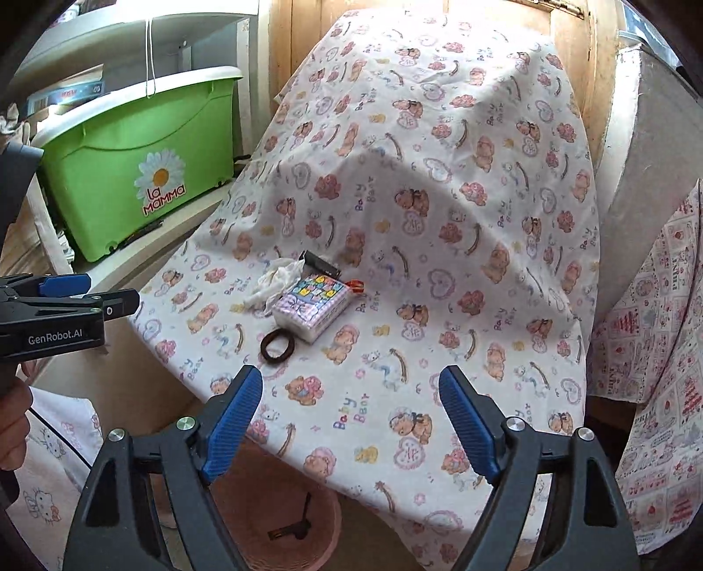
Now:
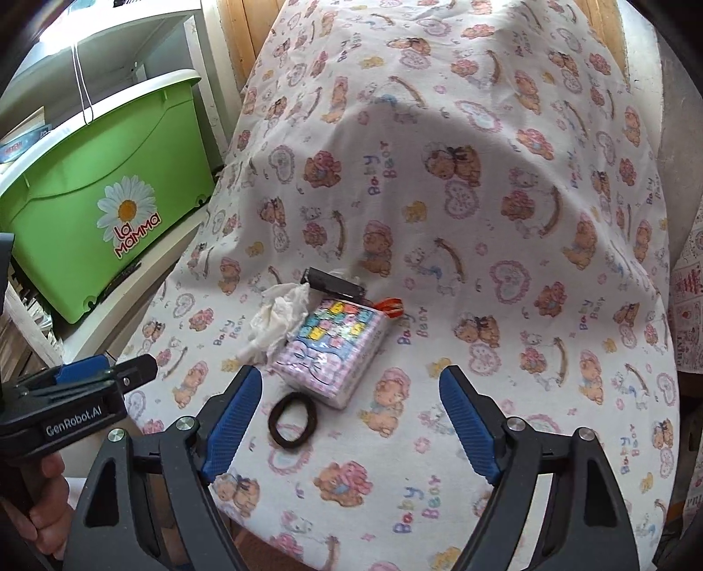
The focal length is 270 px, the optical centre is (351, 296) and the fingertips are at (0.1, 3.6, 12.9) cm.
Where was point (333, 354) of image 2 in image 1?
[313, 305]
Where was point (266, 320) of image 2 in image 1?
[269, 280]
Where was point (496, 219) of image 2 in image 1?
[435, 240]
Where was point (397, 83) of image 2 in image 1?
[389, 139]
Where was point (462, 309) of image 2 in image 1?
[404, 297]
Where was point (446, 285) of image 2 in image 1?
[395, 278]
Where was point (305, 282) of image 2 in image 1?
[302, 259]
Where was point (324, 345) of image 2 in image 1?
[308, 299]
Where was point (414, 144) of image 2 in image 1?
[389, 183]
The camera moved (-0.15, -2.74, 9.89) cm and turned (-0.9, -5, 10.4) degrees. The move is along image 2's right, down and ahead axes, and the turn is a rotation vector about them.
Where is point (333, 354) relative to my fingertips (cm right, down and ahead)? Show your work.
In image 1: (313, 305)
Lens distortion: small
Without the rotation = (313, 305) rotated by (0.9, 5, -10.4) degrees = (339, 305)
Shift in y = 305 - 354 = -49 px
Pixels from centre = 305 - 296 = 9 px
Depth = (focal length · move down - pixels from centre · move ahead) / shift = (270 · (-2.74) - 9 · 9.89) / (-49) = (-739.8 - 89.01) / (-49) = -828.81 / (-49) = 16.9 cm
Right of the camera = (x - centre x) · depth / focal length = (333 - 351) · 16.9 / 270 = -1.1 cm
Down from the camera = (y - centre y) · depth / focal length = (354 - 296) · 16.9 / 270 = 3.6 cm
From the fingertips = (right, down, depth) - fingertips = (-1.1, 3.6, 16.9) - (0.1, 3.6, 12.9) = (-1.2, 0.0, 4.0) cm
Is that point where the fingertips would close? no
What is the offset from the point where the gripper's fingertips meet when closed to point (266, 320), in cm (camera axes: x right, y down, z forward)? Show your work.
In image 1: (269, 280)
Lens distortion: small
Without the rotation = (269, 280) rotated by (0.9, 5, -10.4) degrees = (292, 289)
Shift in y = 289 - 320 = -31 px
Pixels from centre = 289 - 296 = -7 px
Depth = (focal length · move down - pixels from centre · move ahead) / shift = (270 · (-2.74) - (-7) · 9.89) / (-31) = (-739.8 - (-69.23)) / (-31) = -670.57 / (-31) = 21.6 cm
Right of the camera ≈ -7.0 cm
Down from the camera ≈ 2.0 cm
From the fingertips = (right, down, depth) - fingertips = (-7.0, 2.0, 21.6) - (0.1, 3.6, 12.9) = (-7.1, -1.6, 8.7) cm
Is that point where the fingertips would close? no
